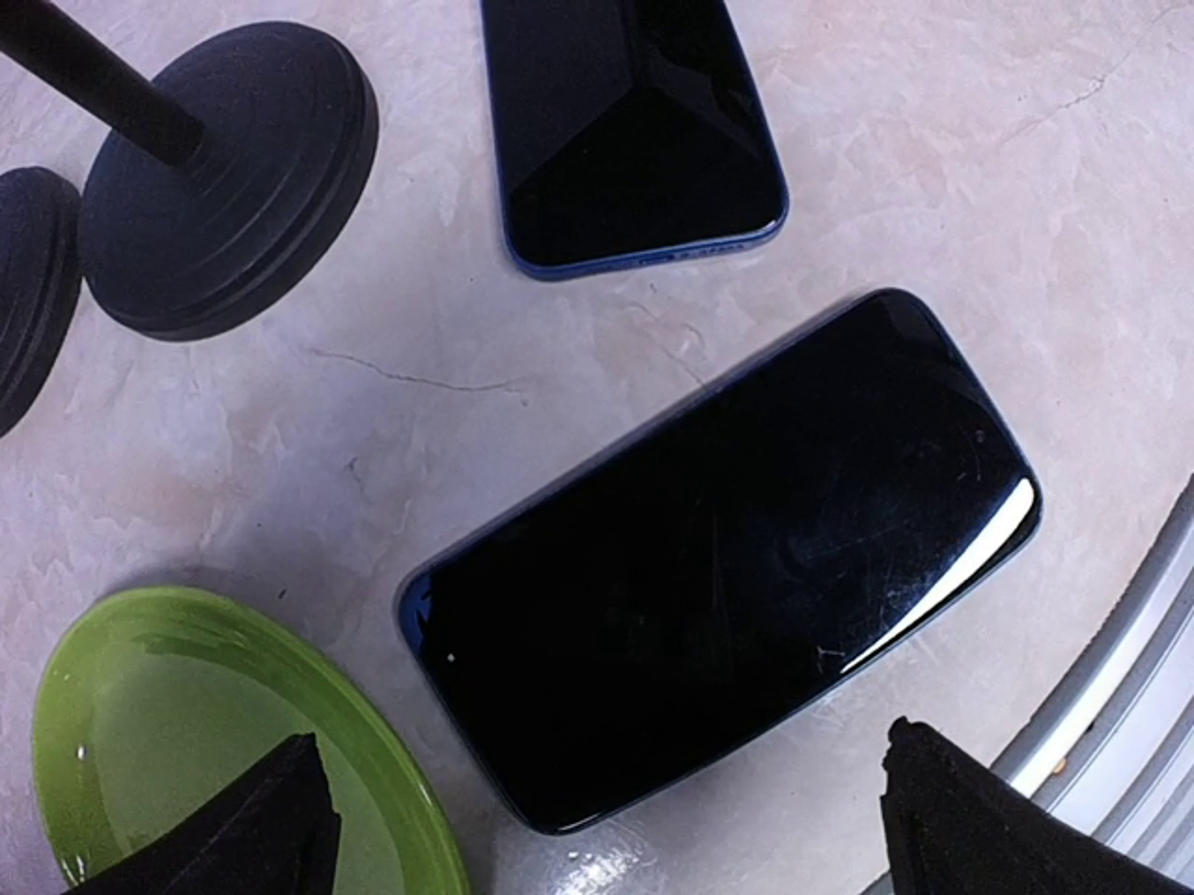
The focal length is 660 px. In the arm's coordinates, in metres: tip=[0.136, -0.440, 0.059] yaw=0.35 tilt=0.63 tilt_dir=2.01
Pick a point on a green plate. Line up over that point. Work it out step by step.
Green plate: pixel (176, 685)
Spot straight below the gripper: (619, 711)
Offset right in the image ~ -0.123 m
Offset up in the image ~ -0.003 m
Image right, in the arm's axes = (cos(yaw), sin(yaw)) = (cos(0.35), sin(0.35)) = (0.939, 0.343)
Image up, in the arm's axes = (-sin(yaw), cos(yaw)) = (-0.343, 0.939)
Move = offset right * image right + offset up * image up = -0.123 * (0.939, 0.343) + (-0.003) * (-0.343, 0.939) = (-0.114, -0.045) m
New position = tip + move = (0.136, -0.440) + (-0.114, -0.045) = (0.022, -0.485) m
Distance to move = sqrt((-0.114)**2 + (-0.045)**2) = 0.123 m
Lined up before the move (within 0.02 m)? 0.123 >= 0.02, so no
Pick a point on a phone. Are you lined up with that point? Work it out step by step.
Phone: pixel (644, 616)
Spot straight below the gripper: (619, 711)
Offset right in the image ~ 0.006 m
Offset up in the image ~ 0.021 m
Image right, in the arm's axes = (cos(yaw), sin(yaw)) = (cos(0.35), sin(0.35)) = (0.939, 0.343)
Image up, in the arm's axes = (-sin(yaw), cos(yaw)) = (-0.343, 0.939)
Move = offset right * image right + offset up * image up = 0.006 * (0.939, 0.343) + 0.021 * (-0.343, 0.939) = (-0.002, 0.022) m
New position = tip + move = (0.136, -0.440) + (-0.002, 0.022) = (0.134, -0.418) m
Distance to move = sqrt((-0.002)**2 + 0.022**2) = 0.022 m
Lined up (within 0.02 m)? 0.022 >= 0.02, so no
